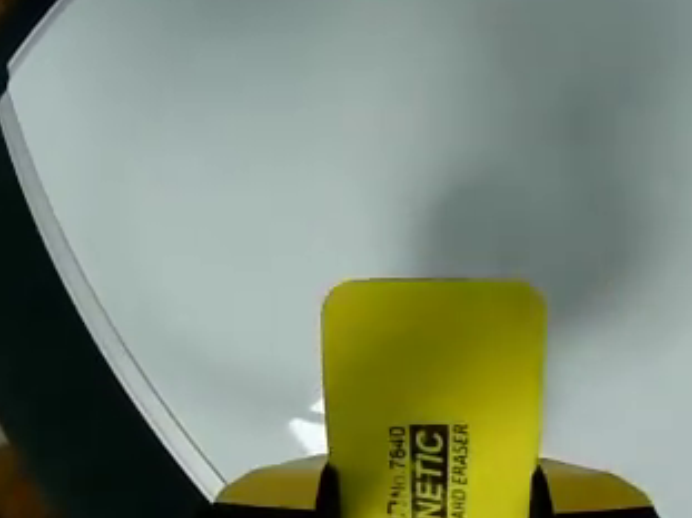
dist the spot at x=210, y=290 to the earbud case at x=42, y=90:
not found
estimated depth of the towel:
towel not visible
sensor-to-spot at x=141, y=385 distance:
22.5 cm
camera depth of the eraser:
8.9 cm
